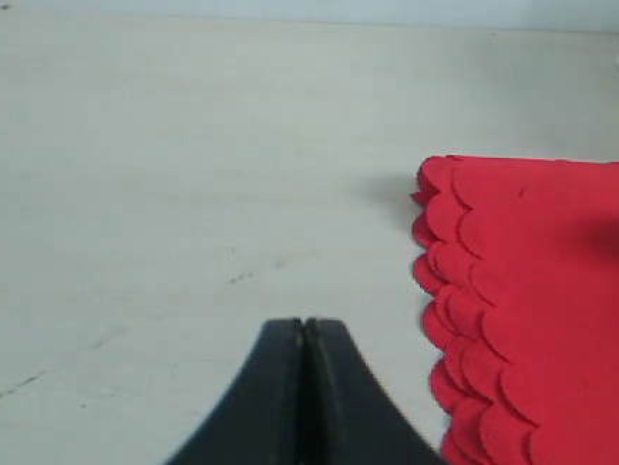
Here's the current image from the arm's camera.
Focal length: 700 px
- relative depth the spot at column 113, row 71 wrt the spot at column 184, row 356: 0.216m.
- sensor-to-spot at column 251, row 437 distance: 0.081m.
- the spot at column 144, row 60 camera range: 0.572m.
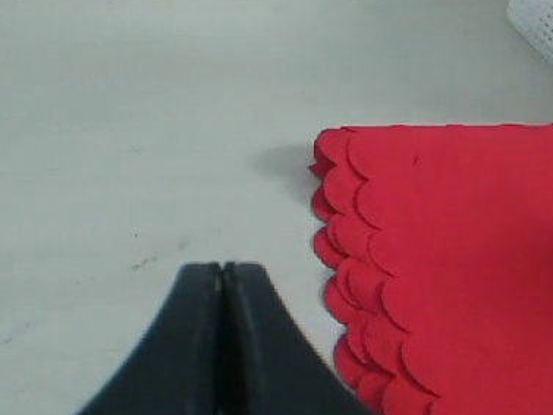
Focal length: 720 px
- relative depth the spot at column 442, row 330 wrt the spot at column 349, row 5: -0.281m.
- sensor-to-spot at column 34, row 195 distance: 0.432m.
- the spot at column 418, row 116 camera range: 0.519m.
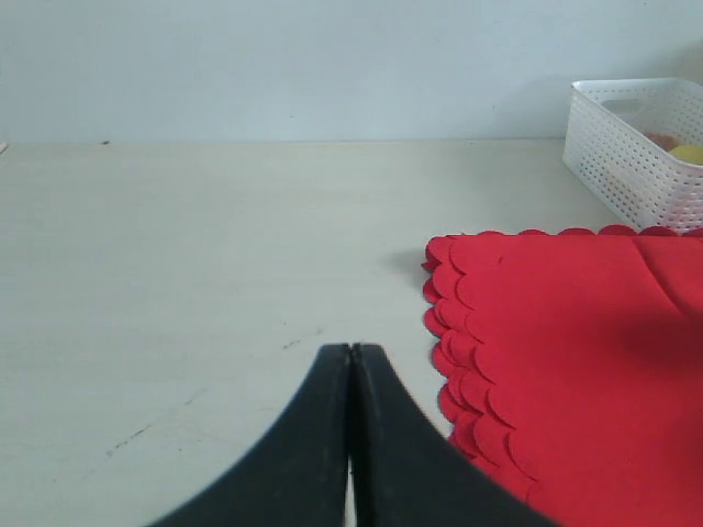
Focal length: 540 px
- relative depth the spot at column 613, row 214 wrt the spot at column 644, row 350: 0.171m.
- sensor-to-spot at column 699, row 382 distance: 0.354m.
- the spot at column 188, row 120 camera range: 0.659m.
